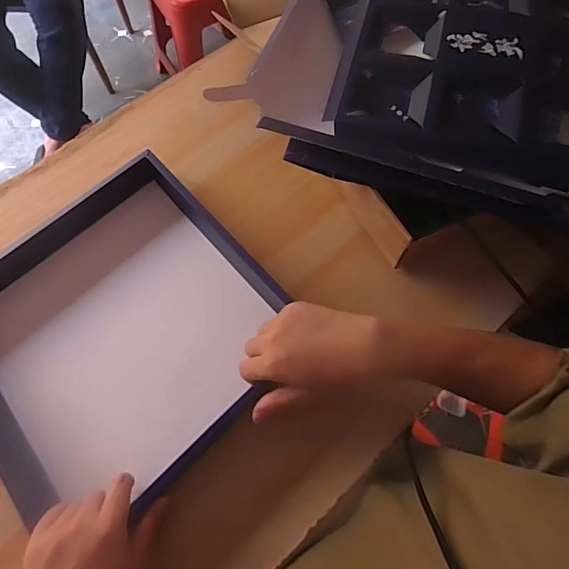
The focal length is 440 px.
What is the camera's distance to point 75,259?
23.49 inches

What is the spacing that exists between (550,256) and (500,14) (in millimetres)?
336

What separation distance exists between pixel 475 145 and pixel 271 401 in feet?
1.208

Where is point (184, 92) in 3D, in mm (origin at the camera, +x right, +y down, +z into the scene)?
(-168, -326, 677)

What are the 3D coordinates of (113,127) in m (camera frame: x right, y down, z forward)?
(-0.279, -0.259, 0.662)

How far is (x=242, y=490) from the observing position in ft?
1.660

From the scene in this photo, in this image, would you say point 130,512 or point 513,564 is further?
point 130,512

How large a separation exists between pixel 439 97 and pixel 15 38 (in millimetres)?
1458

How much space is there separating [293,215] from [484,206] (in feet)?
0.790

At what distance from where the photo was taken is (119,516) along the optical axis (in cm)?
44.2

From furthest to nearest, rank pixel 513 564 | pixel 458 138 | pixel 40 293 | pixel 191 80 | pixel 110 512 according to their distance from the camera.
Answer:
pixel 191 80 > pixel 40 293 > pixel 458 138 > pixel 110 512 > pixel 513 564

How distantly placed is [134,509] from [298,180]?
42.8cm

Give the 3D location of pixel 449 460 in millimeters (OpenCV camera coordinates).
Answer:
(157, 160, 471)

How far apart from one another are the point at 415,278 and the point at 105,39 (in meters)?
1.962

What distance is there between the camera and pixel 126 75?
1824 mm

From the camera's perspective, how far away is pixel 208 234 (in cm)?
58.9

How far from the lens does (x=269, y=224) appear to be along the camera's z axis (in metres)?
0.605

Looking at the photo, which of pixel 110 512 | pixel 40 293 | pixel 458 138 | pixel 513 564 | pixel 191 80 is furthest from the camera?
pixel 191 80

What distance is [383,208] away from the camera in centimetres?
51.7

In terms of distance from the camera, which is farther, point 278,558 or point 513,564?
point 278,558

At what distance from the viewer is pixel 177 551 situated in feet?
1.588

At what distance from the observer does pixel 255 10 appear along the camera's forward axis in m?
0.711

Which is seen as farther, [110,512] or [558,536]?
[110,512]
